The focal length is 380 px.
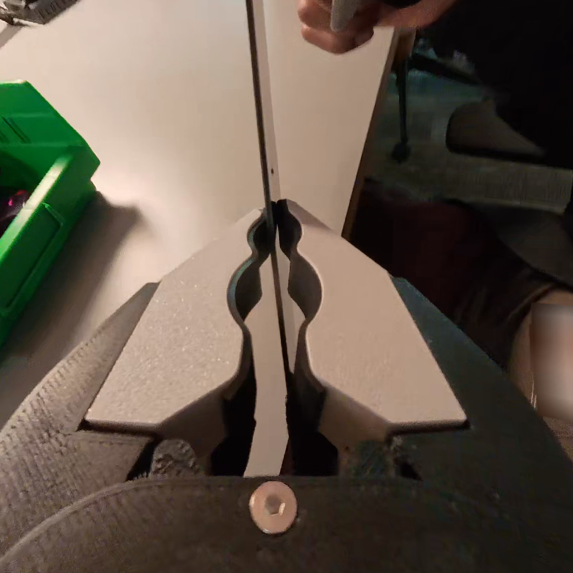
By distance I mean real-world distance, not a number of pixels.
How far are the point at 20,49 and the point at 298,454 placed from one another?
2.130 feet

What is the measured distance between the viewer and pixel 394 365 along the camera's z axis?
0.248 ft

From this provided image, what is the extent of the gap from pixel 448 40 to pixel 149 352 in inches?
11.14

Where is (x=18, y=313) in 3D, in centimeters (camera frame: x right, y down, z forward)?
(-19.4, 1.8, 27.6)

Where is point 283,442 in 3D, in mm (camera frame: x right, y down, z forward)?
(-2, 80, 212)

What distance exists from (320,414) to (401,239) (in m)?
0.342

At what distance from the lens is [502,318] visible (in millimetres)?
314

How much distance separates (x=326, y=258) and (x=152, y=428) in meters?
0.058

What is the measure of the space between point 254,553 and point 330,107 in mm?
337

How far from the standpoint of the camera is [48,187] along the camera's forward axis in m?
0.268

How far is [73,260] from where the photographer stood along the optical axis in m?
0.301

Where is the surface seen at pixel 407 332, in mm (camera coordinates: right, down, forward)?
(25, 9, 82)

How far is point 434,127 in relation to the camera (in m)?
1.354

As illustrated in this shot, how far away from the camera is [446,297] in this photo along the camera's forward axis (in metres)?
0.350

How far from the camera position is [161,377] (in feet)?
0.241

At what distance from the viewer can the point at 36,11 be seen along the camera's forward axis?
1.695ft

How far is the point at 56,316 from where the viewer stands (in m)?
0.278
